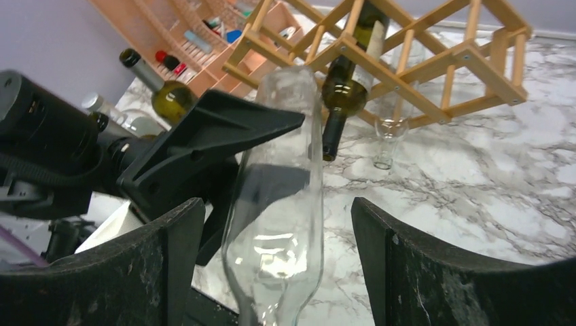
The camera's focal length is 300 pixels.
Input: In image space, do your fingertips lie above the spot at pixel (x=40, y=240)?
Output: yes
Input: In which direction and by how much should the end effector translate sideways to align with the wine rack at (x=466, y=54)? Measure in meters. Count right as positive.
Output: 0.216
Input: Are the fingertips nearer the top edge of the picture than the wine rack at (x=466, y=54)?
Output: no
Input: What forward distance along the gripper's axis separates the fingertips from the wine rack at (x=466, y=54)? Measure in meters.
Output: 0.240
